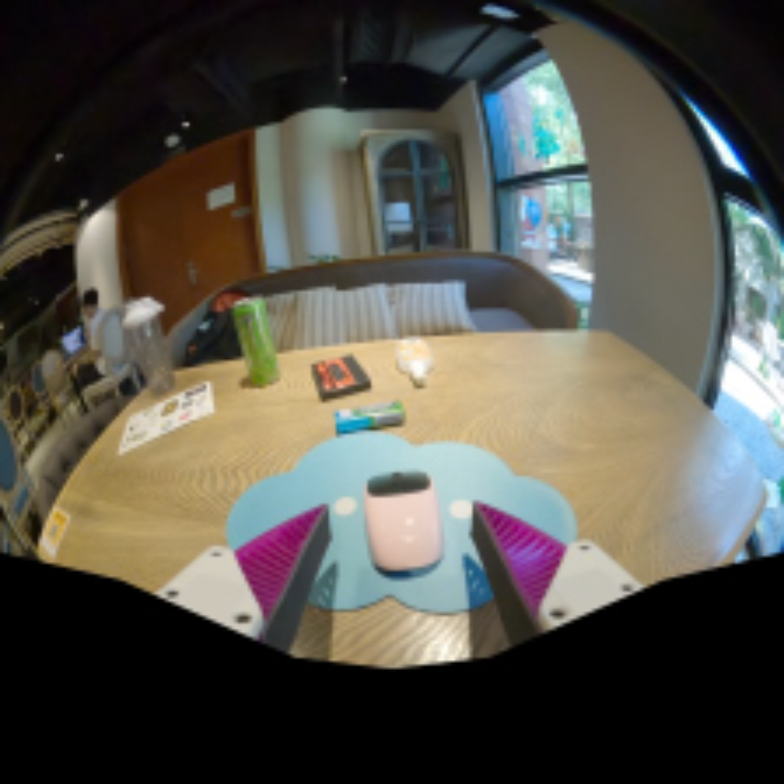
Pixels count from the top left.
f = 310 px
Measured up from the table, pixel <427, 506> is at 3.8 centimeters.
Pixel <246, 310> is 13.8 centimeters above the table.
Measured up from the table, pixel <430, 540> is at 2.7 centimeters.
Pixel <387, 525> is 3.4 centimeters above the table.
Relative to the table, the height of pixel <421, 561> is 1.9 centimeters.
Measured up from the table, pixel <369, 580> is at 0.0 centimeters.
